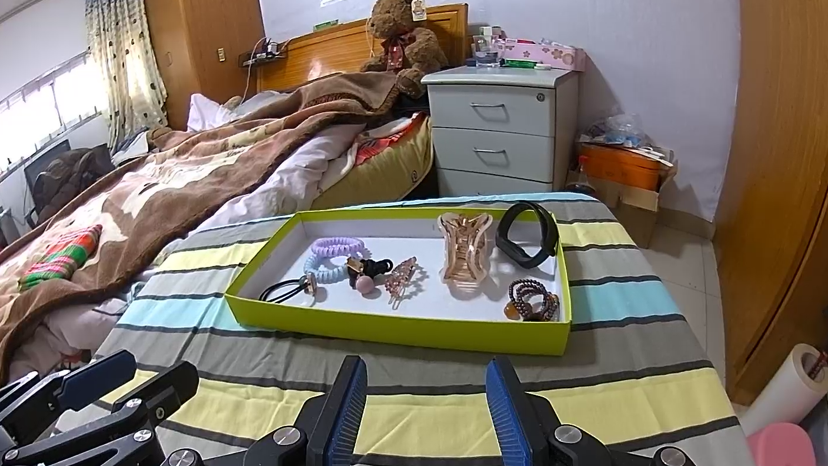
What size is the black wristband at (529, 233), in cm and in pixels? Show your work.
Physical span ≈ 5.3 cm
Edges: (510, 258), (547, 211)
Apparent span = sqrt((547 - 510)^2 + (258 - 211)^2) = 60 px
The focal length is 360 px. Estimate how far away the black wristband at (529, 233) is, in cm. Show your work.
Depth = focal length * physical span / apparent span = 360 * 5.3 / 60 = 31.8 cm
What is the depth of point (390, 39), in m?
1.109
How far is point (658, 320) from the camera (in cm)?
24.5
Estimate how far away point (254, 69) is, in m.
1.835
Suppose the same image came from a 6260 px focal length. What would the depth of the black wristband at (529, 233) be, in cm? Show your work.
Depth = focal length * physical span / apparent span = 6260 * 5.3 / 60 = 553.0 cm
